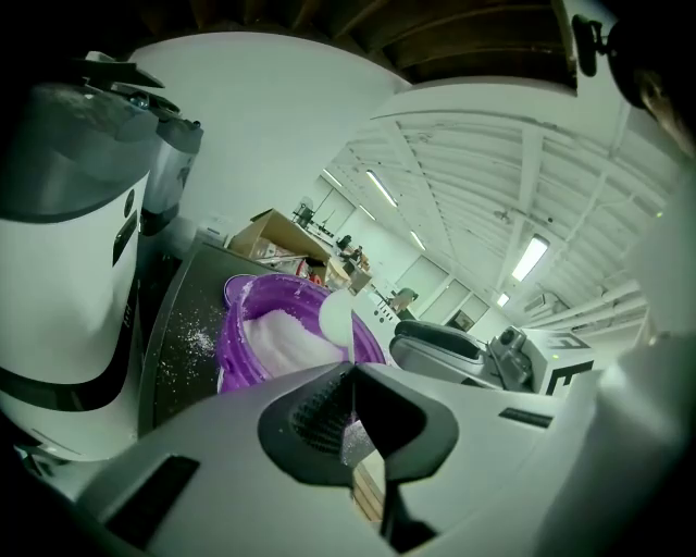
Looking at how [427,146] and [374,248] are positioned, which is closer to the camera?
[427,146]

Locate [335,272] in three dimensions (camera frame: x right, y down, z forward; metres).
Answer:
(-0.352, -0.215, 4.101)

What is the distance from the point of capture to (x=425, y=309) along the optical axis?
512.2cm

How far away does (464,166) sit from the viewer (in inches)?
58.80

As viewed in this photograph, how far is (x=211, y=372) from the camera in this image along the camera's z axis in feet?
0.553

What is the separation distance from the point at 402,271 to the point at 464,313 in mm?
2461

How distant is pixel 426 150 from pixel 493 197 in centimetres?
103.9

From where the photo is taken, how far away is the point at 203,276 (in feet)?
0.925

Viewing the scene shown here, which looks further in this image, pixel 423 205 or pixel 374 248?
pixel 374 248

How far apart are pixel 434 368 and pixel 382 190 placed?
146.69 inches

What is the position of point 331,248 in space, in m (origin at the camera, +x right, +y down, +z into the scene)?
(-0.581, -1.028, 5.119)

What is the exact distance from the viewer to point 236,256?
1.379 feet

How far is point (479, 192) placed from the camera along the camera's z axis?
165.2 centimetres

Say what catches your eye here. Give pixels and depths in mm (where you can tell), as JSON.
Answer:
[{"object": "scoop", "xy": [334, 318], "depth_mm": 137}, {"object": "bowl", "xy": [245, 326]}]

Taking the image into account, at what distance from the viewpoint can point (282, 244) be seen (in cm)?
99.0

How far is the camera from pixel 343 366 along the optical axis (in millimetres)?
104

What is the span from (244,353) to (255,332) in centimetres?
9.7
